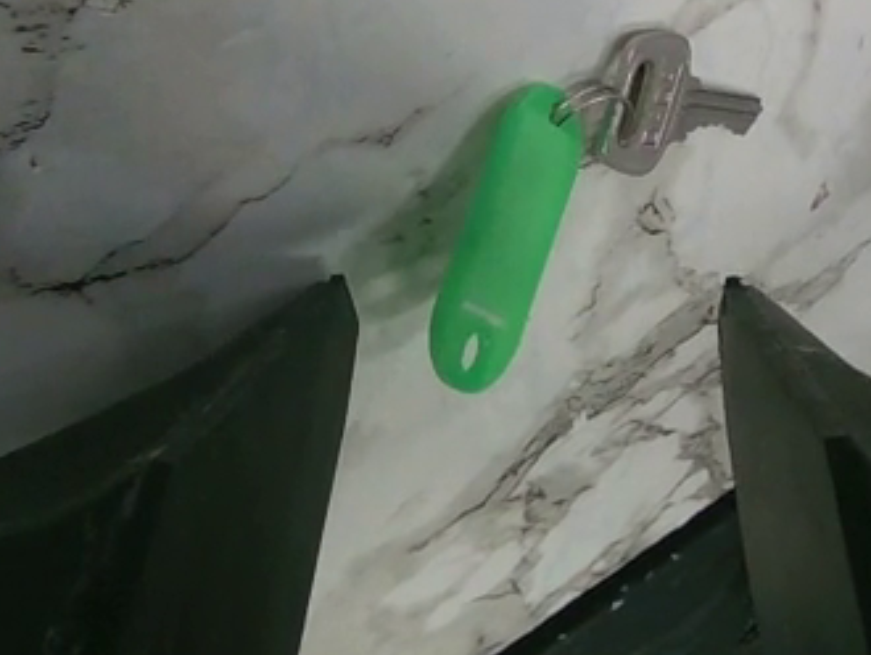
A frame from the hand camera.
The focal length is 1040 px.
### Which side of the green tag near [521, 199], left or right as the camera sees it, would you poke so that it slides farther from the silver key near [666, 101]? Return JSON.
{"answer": "right"}

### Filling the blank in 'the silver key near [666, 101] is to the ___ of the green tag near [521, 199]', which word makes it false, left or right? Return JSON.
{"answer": "left"}

